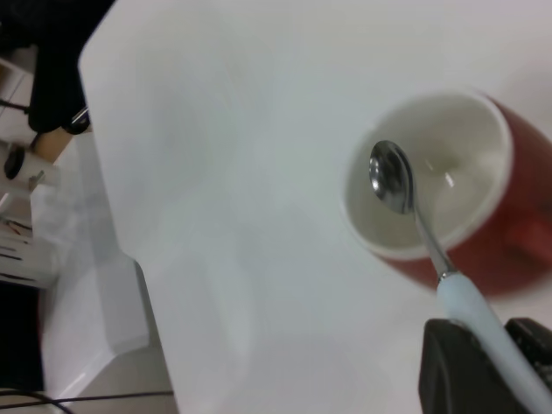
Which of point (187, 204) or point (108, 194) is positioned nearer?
point (187, 204)

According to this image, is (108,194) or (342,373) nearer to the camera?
(342,373)

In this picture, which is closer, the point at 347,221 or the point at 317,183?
the point at 347,221

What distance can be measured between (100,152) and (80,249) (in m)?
0.447

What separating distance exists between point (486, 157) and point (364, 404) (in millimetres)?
170

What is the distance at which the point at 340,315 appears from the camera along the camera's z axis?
1.121 feet

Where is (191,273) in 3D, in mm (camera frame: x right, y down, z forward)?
(-74, 58, 460)

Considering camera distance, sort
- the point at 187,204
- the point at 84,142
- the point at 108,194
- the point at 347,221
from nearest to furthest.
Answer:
the point at 347,221
the point at 187,204
the point at 108,194
the point at 84,142

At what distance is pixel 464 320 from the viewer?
126 millimetres

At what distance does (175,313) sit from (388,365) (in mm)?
215

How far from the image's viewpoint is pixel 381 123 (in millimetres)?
253

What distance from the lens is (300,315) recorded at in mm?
364

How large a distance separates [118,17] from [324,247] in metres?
0.534

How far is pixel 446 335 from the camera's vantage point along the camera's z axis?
0.370 feet

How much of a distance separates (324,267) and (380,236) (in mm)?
130

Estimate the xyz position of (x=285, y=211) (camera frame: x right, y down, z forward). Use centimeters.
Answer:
(0.7, 0.3, 40.4)

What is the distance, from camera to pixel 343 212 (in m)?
0.250

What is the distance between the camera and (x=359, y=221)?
244 millimetres

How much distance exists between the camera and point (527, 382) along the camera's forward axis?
11.3 centimetres

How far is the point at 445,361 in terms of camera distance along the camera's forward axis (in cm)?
10.3

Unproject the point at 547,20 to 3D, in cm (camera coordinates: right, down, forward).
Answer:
(15.6, -10.7, 31.0)

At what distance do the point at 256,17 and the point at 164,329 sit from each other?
30.1 cm

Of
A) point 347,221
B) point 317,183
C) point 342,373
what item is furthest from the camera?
point 317,183
